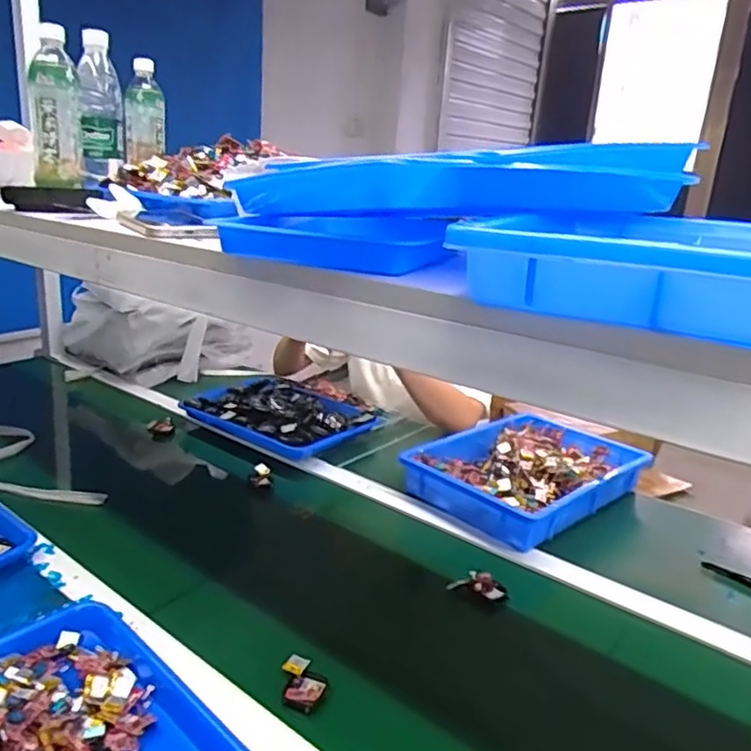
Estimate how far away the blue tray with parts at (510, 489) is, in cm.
103.5
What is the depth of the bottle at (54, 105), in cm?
83.2
